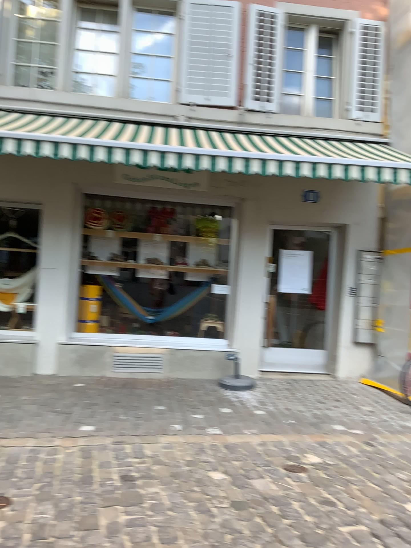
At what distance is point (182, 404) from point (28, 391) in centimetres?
169

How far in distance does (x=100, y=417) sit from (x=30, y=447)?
0.82 m

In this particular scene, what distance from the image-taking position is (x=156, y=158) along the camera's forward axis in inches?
179

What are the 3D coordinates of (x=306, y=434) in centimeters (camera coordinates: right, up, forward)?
(90, -147, 404)

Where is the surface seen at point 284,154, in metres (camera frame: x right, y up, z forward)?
(0.83, 1.19, 4.77)

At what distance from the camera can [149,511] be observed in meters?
2.64

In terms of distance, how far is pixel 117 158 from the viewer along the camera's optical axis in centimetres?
448

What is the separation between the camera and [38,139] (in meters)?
4.42

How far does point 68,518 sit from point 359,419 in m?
2.99

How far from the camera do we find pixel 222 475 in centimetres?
316

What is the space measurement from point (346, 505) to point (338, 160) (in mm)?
3234

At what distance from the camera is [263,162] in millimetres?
4598

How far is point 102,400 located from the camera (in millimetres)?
4820

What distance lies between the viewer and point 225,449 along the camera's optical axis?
3.62 meters

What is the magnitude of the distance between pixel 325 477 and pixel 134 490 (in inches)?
52.1

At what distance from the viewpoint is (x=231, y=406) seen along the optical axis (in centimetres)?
480

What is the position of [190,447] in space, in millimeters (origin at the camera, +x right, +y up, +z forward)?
(-113, -1429, 3641)
